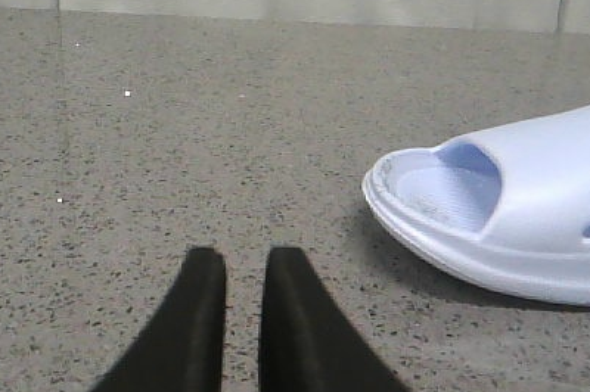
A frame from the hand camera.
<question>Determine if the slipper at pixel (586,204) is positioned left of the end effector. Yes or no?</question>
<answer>no</answer>
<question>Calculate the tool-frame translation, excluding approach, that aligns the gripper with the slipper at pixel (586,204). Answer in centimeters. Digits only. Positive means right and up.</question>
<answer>[12.5, -5.9]</answer>
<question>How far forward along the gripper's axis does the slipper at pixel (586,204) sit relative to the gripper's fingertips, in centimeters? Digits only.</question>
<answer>13.6</answer>
